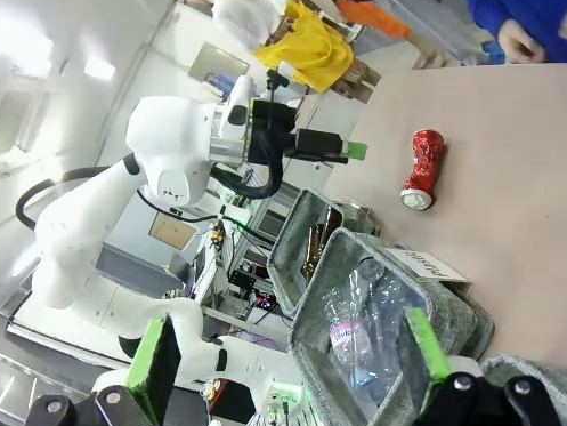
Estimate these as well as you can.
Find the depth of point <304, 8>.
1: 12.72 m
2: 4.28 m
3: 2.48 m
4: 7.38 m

3

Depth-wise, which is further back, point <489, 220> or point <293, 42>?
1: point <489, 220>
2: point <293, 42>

2

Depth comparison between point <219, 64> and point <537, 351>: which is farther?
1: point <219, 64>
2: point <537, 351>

1

